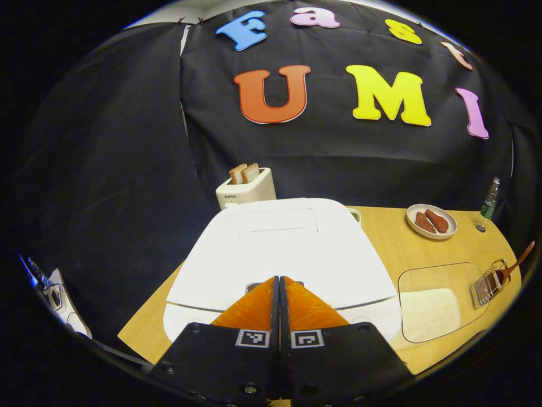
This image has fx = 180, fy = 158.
So how far away from us is pixel column 375, row 309 in this picture?
Options: 98.7 centimeters | 46.8 centimeters | 22.2 centimeters | 10.5 centimeters
Answer: 10.5 centimeters
how far between pixel column 307, row 96 and pixel column 216, row 127
Options: 164.3 centimeters | 19.1 centimeters | 39.2 centimeters | 80.2 centimeters
Answer: 39.2 centimeters
How far does the camera sit from pixel column 297, row 187?
Options: 115.2 centimeters | 71.9 centimeters
Answer: 71.9 centimeters
I want to know how far pixel column 298, row 183 is from the camera.
Options: 70.8 centimeters | 109.5 centimeters | 169.2 centimeters
Answer: 70.8 centimeters
What is the distance between the camera and pixel column 385, row 147?
Options: 32.1 centimeters | 55.0 centimeters
Answer: 55.0 centimeters
Find the distance between pixel column 307, row 96 and the camera.
Options: 54.5 centimeters | 34.3 centimeters
Answer: 54.5 centimeters
